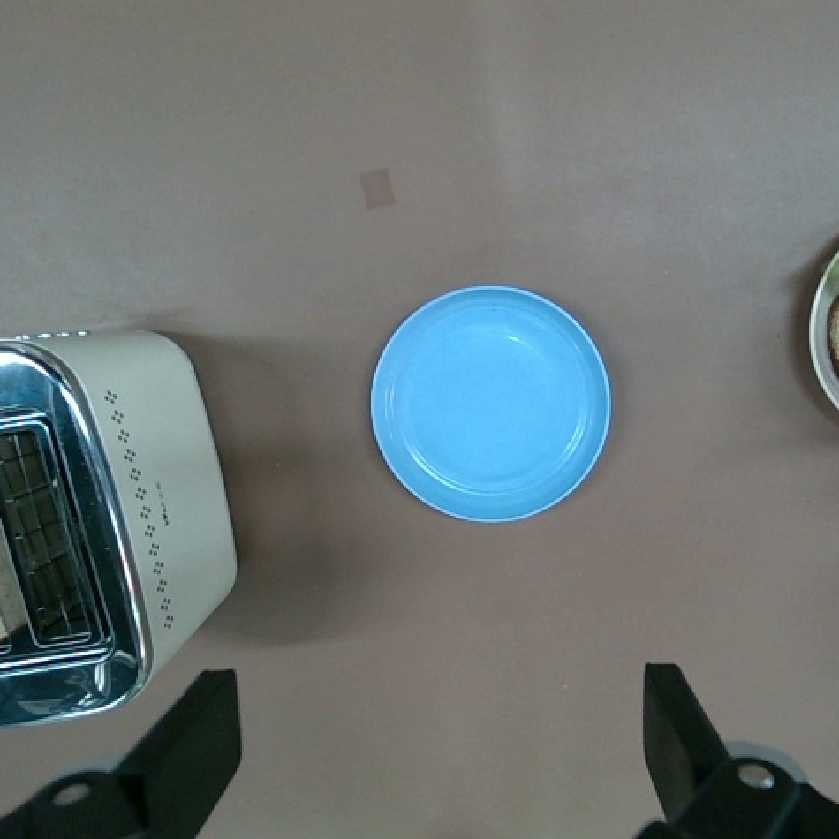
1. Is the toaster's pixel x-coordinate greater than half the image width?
no
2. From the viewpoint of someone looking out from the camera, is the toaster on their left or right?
left
